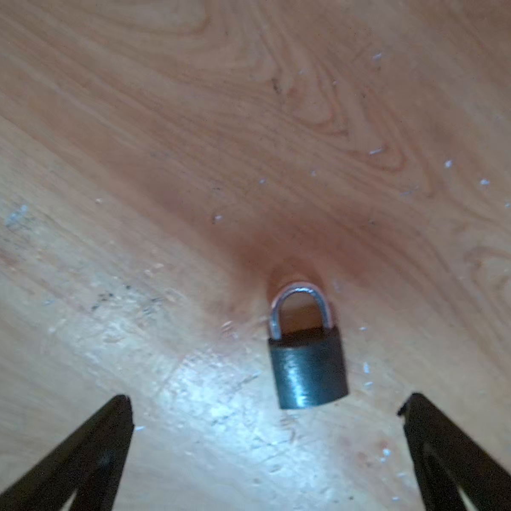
[request] With 0.01 meters more along my pointing direction, would I still be short of the small dark padlock located at <308, 367>?
A) Yes B) No
[reply] A)
[request] Sideways move to line up with the small dark padlock located at <308, 367>, please.
[reply] Right by 0.02 meters
